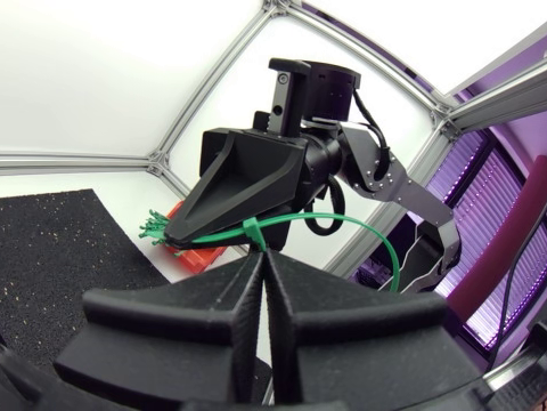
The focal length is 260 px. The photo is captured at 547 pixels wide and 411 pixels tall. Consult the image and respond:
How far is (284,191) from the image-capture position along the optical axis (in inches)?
5.38

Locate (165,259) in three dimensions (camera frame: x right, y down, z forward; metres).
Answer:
(-0.247, 0.129, 0.554)

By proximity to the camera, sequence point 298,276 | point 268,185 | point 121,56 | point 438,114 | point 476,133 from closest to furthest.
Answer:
point 298,276
point 268,185
point 121,56
point 438,114
point 476,133

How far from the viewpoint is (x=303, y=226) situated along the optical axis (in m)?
0.823

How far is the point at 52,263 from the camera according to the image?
11.89 inches

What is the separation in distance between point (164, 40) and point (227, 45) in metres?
0.281

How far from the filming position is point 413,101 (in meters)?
0.691

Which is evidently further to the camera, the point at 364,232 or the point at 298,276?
the point at 364,232

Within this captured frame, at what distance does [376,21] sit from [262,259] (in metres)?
0.735

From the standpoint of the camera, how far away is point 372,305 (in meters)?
0.043

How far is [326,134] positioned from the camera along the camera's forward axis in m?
0.226

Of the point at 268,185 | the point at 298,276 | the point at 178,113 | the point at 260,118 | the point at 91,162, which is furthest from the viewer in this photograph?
the point at 178,113

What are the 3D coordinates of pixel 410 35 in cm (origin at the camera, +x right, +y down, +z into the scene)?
(36.2, -42.6, 49.2)

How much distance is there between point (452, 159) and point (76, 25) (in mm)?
2876

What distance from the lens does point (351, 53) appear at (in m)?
0.709

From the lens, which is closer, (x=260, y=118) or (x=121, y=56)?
(x=260, y=118)

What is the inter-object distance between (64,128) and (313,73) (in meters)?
0.602

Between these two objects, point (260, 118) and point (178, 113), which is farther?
point (178, 113)

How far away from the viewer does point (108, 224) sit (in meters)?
0.483

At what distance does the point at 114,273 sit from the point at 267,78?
720 millimetres

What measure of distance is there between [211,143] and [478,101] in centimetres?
61.9

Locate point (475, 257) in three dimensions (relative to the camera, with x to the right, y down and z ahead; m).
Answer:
(2.264, 0.628, 2.205)

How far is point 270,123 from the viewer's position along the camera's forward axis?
15.2 centimetres
